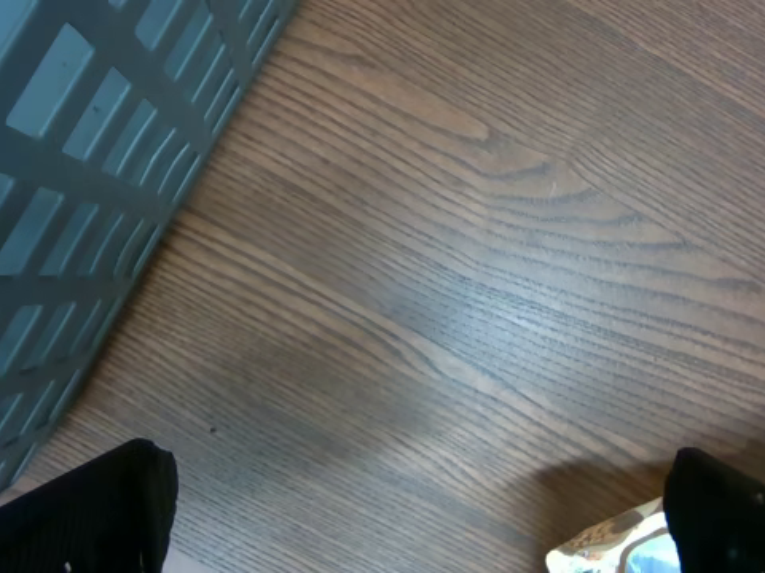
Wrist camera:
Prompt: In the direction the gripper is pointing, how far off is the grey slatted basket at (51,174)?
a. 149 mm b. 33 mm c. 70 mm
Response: c

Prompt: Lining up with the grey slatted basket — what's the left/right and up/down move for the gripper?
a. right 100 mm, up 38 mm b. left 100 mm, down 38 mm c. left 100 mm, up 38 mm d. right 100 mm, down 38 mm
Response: c

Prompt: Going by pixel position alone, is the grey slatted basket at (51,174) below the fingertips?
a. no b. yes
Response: a

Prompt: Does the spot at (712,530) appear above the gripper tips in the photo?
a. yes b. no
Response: b

